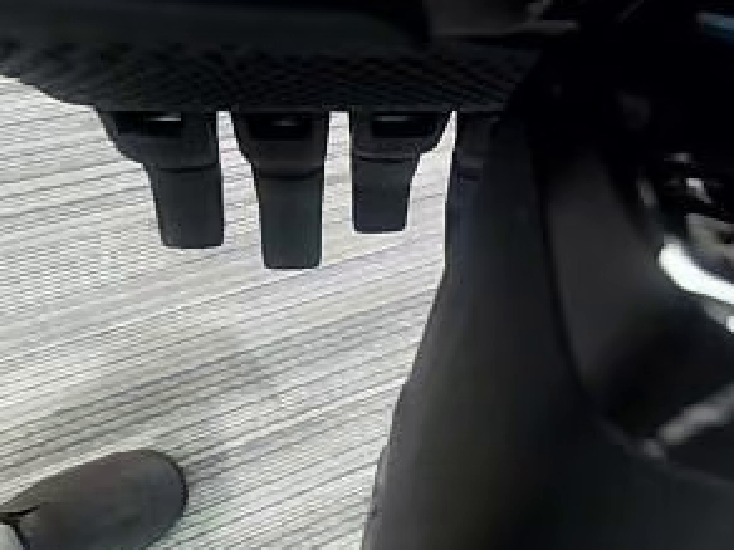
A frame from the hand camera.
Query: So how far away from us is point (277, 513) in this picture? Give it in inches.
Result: About 22.5 in.
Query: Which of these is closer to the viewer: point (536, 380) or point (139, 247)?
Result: point (536, 380)
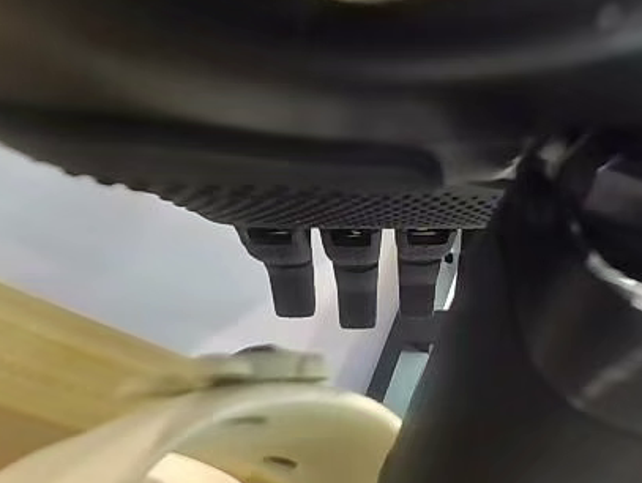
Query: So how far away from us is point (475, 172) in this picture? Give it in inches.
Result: About 2.5 in.
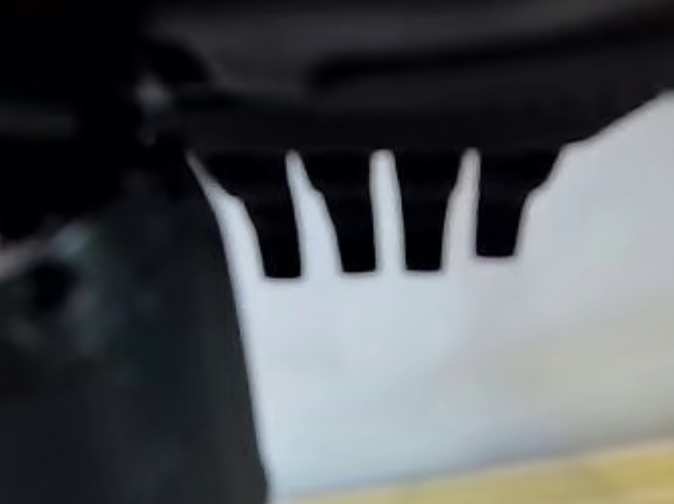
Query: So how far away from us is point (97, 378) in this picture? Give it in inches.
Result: About 2.5 in.
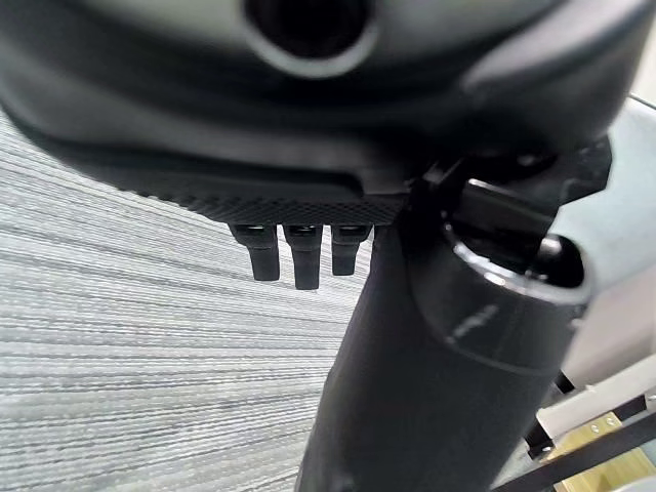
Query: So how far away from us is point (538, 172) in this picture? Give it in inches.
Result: About 2.4 in.
